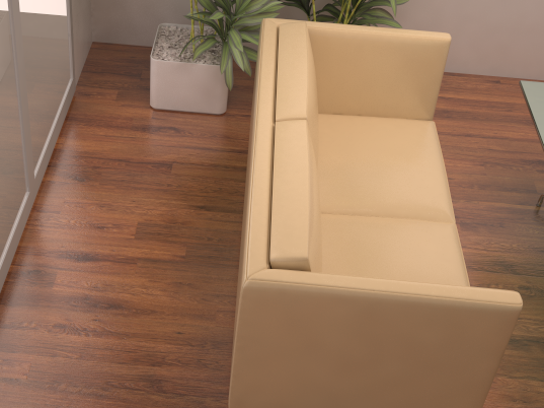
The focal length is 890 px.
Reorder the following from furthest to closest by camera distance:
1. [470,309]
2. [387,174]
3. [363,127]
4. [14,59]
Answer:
[363,127] > [387,174] > [14,59] > [470,309]

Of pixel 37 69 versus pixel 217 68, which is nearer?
pixel 37 69

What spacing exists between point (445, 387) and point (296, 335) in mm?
544

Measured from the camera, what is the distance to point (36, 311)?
11.9ft

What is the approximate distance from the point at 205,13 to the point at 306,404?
2223 millimetres

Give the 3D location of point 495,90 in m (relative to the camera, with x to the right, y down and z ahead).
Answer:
(1.31, -0.66, 5.40)

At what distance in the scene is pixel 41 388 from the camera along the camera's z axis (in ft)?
10.9

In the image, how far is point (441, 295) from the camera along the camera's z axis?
2.78 m

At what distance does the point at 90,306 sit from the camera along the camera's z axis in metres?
3.69

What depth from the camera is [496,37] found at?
538cm

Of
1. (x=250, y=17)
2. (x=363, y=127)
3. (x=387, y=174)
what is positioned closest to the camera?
(x=387, y=174)

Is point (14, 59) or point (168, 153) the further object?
point (168, 153)

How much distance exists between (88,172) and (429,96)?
1682 millimetres

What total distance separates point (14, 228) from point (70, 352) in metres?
0.68

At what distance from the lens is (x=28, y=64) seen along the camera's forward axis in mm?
3846

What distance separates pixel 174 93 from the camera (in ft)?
15.9

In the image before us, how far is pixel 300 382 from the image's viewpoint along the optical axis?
3014mm

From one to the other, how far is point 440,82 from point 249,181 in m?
1.44

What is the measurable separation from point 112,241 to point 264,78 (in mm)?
1022

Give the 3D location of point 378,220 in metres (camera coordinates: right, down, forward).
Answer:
(0.43, 0.07, 3.67)

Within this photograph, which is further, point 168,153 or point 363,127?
point 168,153

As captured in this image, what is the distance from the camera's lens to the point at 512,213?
14.7 ft

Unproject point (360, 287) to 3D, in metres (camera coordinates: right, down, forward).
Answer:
(0.27, 0.26, 2.77)
